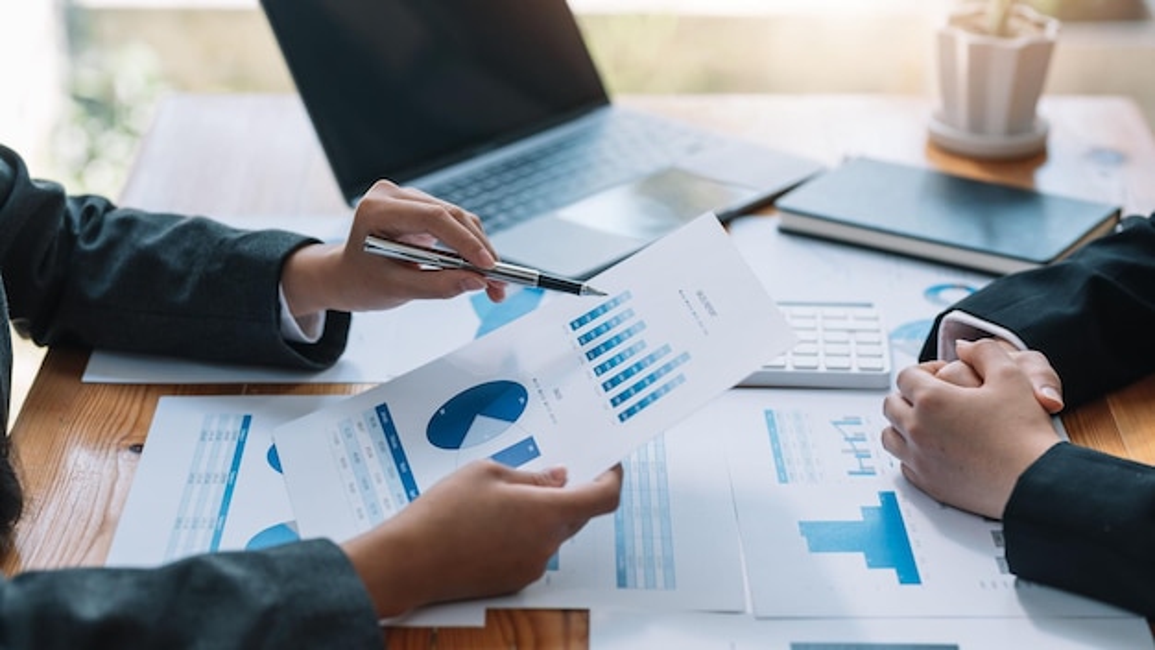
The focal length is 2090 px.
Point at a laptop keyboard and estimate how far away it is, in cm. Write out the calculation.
Pixel: (567, 170)
Endpoints: (430, 192), (707, 133)
Apparent span = sqrt((707 - 430)^2 + (192 - 133)^2) = 283 px
Actual span: about 19.8 cm
Distance from the camera = focal length * actual span / apparent span = 2090 * 19.8 / 283 = 146.2 cm
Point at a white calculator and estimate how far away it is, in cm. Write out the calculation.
Pixel: (831, 348)
Endpoints: (738, 385), (888, 338)
Apparent span = sqrt((888 - 738)^2 + (385 - 338)^2) = 157 px
Actual span: about 9.2 cm
Distance from the camera = focal length * actual span / apparent span = 2090 * 9.2 / 157 = 122.5 cm
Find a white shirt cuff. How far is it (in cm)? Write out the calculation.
Pixel: (969, 333)
Endpoints: (940, 333), (1017, 335)
Apparent span = sqrt((1017 - 940)^2 + (335 - 333)^2) = 77 px
Actual span: about 4.5 cm
Distance from the camera = focal length * actual span / apparent span = 2090 * 4.5 / 77 = 122.1 cm
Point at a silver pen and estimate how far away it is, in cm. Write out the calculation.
Pixel: (488, 272)
Endpoints: (366, 244), (604, 292)
Apparent span = sqrt((604 - 366)^2 + (292 - 244)^2) = 243 px
Actual span: about 13.7 cm
Distance from the camera = focal length * actual span / apparent span = 2090 * 13.7 / 243 = 117.8 cm
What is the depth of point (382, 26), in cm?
142.9
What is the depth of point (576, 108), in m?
1.54
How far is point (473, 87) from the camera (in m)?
1.47
